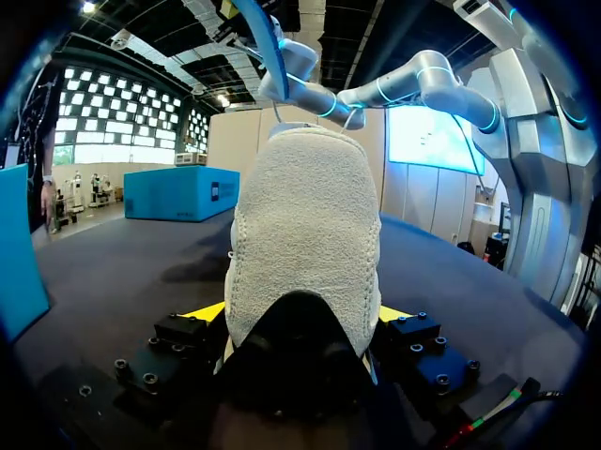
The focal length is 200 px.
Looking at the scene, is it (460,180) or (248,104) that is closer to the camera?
(460,180)

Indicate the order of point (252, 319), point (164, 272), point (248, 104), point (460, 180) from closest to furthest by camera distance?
point (252, 319), point (164, 272), point (460, 180), point (248, 104)

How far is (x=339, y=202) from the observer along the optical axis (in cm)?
8.0

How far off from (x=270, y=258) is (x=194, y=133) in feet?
24.37

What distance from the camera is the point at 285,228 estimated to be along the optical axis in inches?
3.07

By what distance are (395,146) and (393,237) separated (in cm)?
175.7

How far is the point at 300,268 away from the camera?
74 mm

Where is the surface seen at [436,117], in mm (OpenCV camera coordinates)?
(1342, -1098, 1363)

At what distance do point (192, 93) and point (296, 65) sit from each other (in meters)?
6.67

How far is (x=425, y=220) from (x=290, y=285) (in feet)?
8.63

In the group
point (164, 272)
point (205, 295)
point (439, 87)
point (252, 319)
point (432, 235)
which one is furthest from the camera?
point (432, 235)

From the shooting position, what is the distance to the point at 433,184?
202.2cm

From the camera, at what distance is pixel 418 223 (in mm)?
2182

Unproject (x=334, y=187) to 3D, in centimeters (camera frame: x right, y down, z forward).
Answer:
(1.5, -1.8, 8.1)

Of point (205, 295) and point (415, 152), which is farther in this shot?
point (415, 152)

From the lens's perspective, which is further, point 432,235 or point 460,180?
point 460,180

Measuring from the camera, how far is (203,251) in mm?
275

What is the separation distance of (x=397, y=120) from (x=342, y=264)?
2216 millimetres

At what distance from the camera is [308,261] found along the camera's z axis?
0.245ft

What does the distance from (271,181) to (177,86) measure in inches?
279.97

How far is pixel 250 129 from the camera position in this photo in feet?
7.76

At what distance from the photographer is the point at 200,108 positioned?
556.2 centimetres

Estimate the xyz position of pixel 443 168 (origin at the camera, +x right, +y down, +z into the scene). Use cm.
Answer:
(139.0, -59.1, 146.9)
